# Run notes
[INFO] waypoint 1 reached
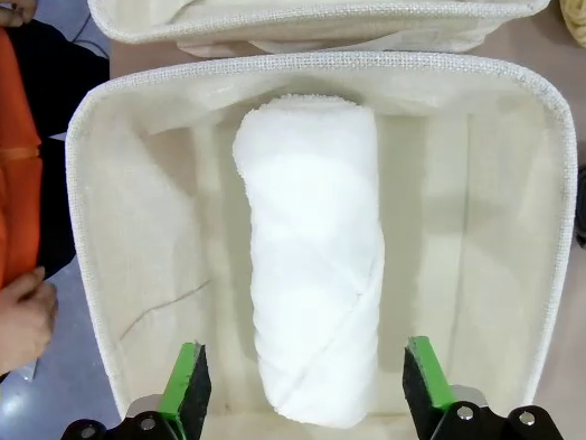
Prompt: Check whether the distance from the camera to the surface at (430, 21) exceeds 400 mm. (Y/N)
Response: N

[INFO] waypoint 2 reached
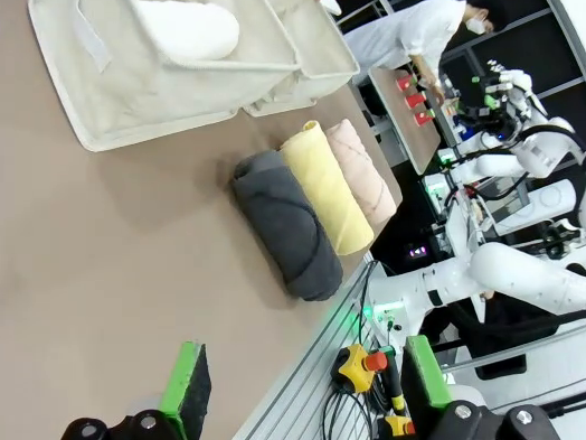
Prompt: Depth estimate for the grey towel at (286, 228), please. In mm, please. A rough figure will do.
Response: 505 mm

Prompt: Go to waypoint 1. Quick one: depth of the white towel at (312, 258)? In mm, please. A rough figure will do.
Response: 219 mm

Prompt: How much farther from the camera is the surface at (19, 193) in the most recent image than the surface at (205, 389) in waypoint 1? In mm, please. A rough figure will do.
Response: 160 mm

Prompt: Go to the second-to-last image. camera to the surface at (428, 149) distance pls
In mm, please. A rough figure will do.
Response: 268 mm

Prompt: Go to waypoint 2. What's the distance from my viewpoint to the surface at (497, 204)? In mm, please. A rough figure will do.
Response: 2814 mm

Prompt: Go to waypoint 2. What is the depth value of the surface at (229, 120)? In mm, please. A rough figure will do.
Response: 581 mm

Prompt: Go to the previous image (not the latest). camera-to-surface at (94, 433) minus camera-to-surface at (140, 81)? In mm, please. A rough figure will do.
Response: -66 mm

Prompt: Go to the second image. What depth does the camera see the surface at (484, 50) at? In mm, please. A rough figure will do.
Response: 3711 mm

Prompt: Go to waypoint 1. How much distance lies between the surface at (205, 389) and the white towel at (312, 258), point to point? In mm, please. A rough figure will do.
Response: 105 mm

